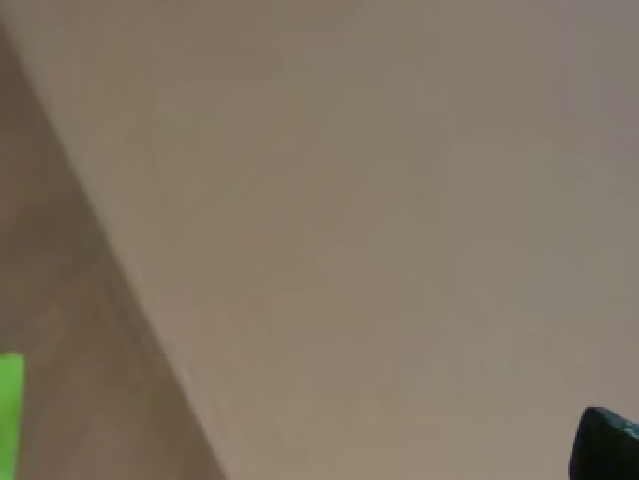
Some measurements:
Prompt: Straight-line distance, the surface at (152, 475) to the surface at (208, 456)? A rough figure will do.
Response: Best guess: 11 centimetres.

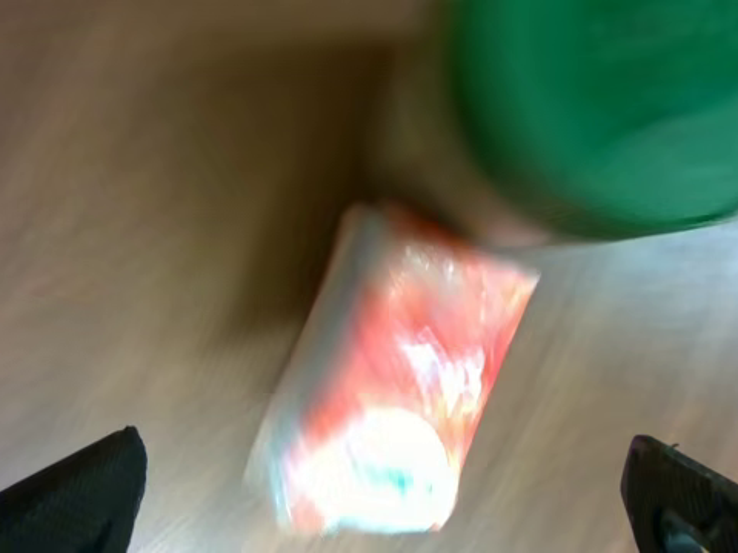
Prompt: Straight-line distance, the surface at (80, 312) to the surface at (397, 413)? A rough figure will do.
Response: Best guess: 10 centimetres.

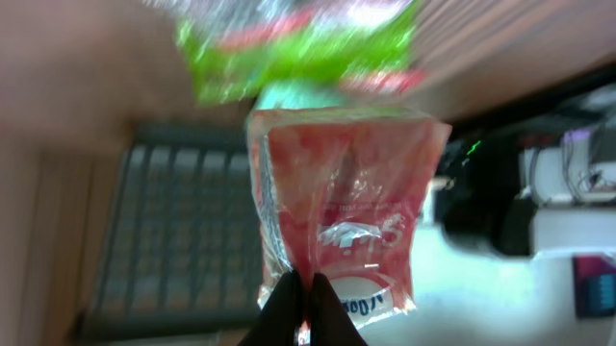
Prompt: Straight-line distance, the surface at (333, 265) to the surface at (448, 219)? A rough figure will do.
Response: Best guess: 31 centimetres.

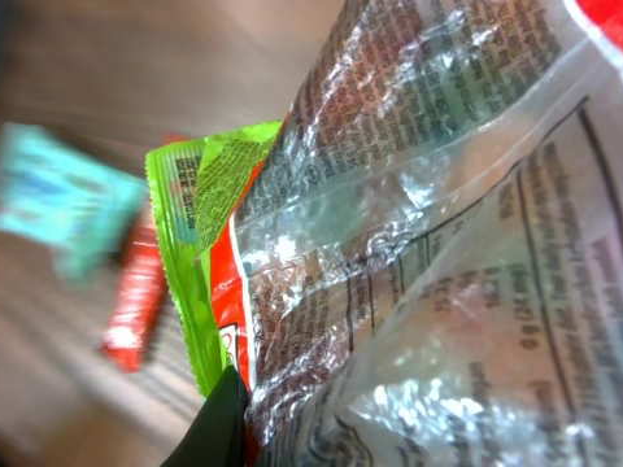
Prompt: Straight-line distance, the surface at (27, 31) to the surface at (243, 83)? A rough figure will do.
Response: Best guess: 21 centimetres.

